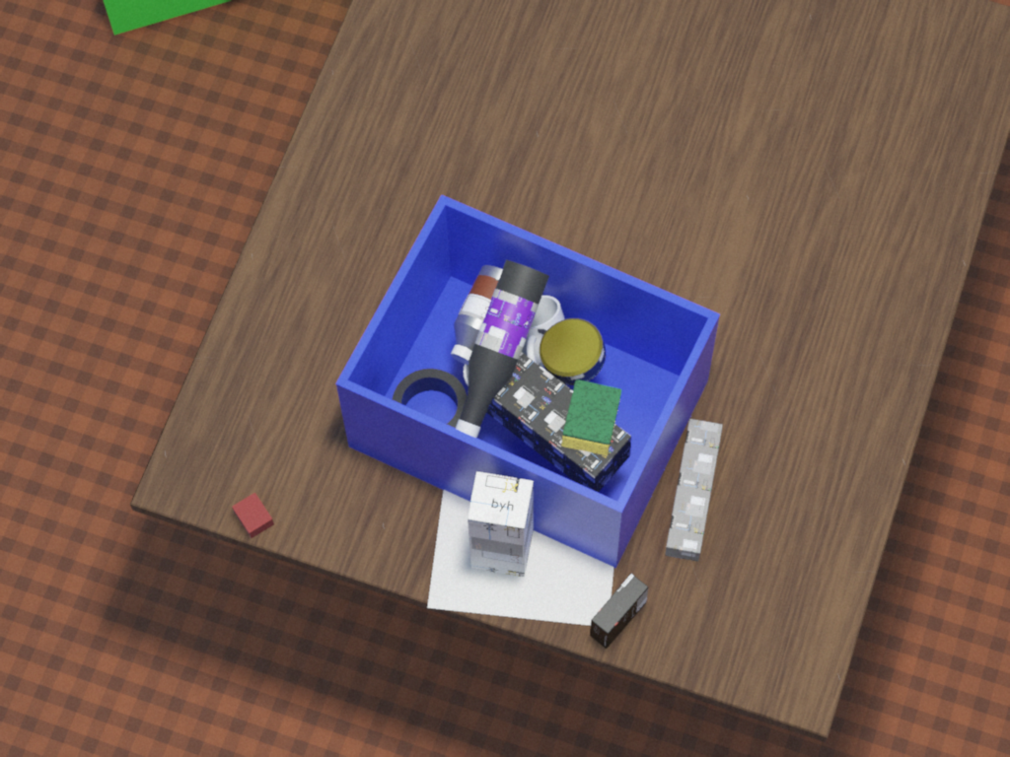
(1) The block at pixel (252, 516) — depth, in metres? Answer in a sentence.
Solution: It's about 3.0 m away.
(2) Of the box at pixel (693, 490) and the spot at pixel (436, 622), which sits deeper in the scene? Answer in a sentence.
Solution: It's the spot at pixel (436, 622).
(3) Along the viewing direction, how far away is the spot at pixel (829, 739), in metres? Tell me briefly.
Solution: 3.5 m from the camera.
(4) How far is it from the block at pixel (252, 516) over to the spot at pixel (829, 739), in metres? Tell me briefly.
Solution: Estimated: 1.1 m.
(5) Need depth of the bottle at pixel (500, 340) from the camera. In metres, please. Tell me briefly.
Solution: Approximately 2.9 m.
